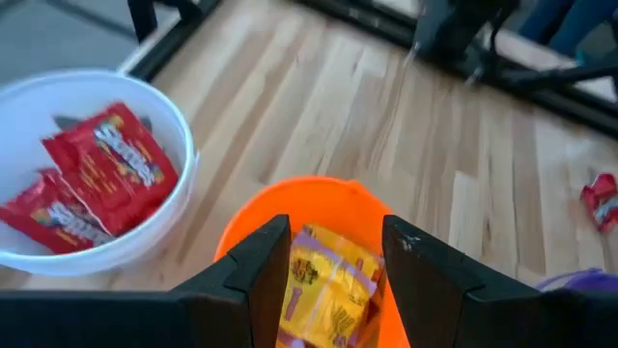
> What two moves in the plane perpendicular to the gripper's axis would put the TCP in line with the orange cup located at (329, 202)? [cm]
Go 0.5 cm right and 5.2 cm down.
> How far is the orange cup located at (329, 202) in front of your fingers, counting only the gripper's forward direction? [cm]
13.9 cm in the pointing direction.
